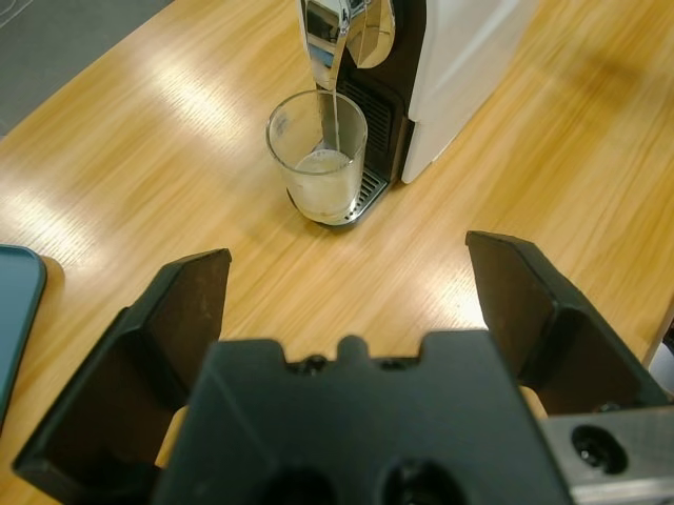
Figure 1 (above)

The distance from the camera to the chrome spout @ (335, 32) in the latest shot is 6.6 inches.
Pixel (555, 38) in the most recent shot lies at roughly 15.2 inches from the camera.
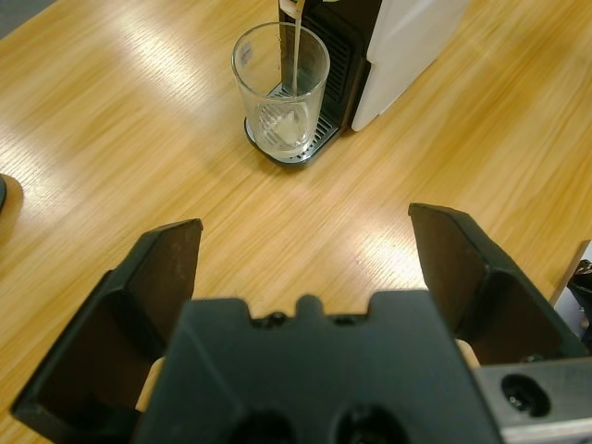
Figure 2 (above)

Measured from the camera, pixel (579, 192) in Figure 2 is 12.4 inches away.
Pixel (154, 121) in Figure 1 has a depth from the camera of 14.2 inches.
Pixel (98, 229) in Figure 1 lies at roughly 12.7 inches from the camera.
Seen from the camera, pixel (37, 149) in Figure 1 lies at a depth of 13.9 inches.
